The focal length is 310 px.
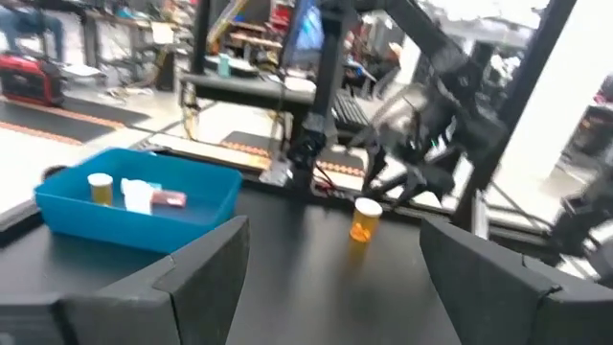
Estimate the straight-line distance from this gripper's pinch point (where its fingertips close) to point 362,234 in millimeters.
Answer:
470

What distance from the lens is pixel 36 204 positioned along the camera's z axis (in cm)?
46.3

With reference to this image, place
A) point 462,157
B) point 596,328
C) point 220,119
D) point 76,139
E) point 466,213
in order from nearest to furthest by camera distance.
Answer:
point 596,328
point 462,157
point 466,213
point 76,139
point 220,119

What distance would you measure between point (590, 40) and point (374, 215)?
3.876m

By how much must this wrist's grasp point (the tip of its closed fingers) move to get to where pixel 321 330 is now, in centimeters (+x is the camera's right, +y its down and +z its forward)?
(0.5, 17.2, 27.2)

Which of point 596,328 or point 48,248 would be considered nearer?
point 596,328

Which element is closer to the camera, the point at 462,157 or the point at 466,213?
the point at 462,157

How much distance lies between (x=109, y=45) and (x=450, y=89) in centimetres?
430.4

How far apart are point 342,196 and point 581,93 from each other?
385.7cm

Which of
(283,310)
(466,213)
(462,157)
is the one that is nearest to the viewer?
(283,310)

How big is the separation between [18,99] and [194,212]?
134.23 inches

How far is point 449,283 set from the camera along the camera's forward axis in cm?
8.9

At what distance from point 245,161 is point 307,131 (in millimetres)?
224

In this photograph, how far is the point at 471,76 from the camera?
0.468m

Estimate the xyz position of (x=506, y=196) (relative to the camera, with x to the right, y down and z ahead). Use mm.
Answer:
(1847, 201, 2888)

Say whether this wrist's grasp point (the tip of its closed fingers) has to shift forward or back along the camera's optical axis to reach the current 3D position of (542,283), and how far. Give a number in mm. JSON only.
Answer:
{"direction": "back", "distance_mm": 48}

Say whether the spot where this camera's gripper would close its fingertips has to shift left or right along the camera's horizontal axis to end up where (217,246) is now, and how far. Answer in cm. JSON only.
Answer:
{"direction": "left", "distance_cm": 3.3}

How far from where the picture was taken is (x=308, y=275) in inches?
18.25

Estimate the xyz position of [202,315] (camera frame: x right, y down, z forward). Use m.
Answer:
(-0.024, 0.032, 0.070)

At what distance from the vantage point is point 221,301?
81 mm

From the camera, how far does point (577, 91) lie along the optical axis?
319.4cm

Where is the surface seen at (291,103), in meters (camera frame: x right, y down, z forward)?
(-0.052, -0.216, 0.925)

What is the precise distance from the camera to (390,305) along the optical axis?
0.442 meters

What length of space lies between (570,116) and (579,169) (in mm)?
983

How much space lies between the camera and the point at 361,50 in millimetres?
3334

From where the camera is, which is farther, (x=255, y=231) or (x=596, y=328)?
(x=255, y=231)

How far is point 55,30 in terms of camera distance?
318.7 centimetres
